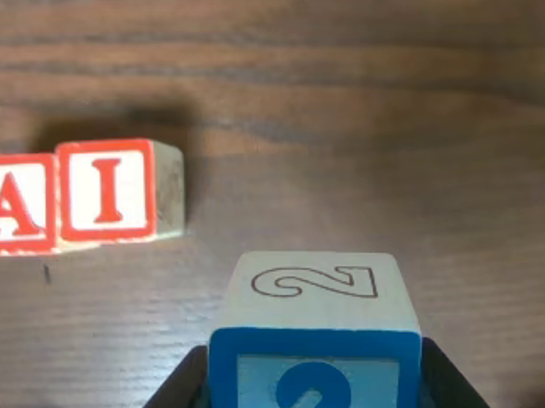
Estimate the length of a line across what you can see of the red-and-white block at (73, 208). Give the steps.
Physical size ≈ 3.2 cm
Edge pixels: (67, 143), (78, 249)
Size in the image = √((78 - 67)² + (249 - 143)²) = 107 px
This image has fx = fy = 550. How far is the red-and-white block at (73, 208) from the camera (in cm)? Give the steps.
Distance from the camera = focal length × physical size / size in the image = 550 × 3.2 / 107 = 16.4 cm
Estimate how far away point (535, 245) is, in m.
0.18
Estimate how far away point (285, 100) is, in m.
0.19
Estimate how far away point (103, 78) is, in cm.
19.5
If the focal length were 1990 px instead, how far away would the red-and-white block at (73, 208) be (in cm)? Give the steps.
Distance from the camera = focal length × physical size / size in the image = 1990 × 3.2 / 107 = 59.5 cm
